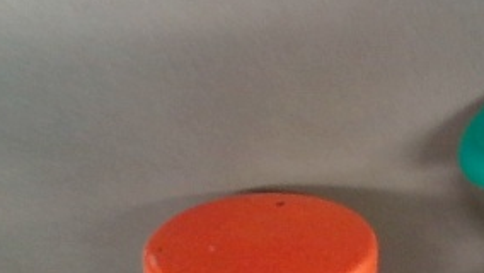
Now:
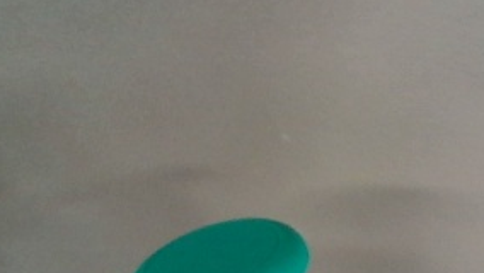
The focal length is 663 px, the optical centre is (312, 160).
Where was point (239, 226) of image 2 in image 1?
moved
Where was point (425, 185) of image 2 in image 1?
out of view
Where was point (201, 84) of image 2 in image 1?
out of view
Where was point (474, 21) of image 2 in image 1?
out of view
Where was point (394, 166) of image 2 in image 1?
out of view
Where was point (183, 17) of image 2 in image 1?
out of view
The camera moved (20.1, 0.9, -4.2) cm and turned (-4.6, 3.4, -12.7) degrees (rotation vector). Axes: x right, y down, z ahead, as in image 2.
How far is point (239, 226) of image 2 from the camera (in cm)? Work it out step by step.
Same point in image 1: it moved, so can't triangulate
Depth ≈ 14.3 cm
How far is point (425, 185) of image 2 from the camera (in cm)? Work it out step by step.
Same point in image 1: out of view, so can't triangulate
Depth ≈ 19.1 cm
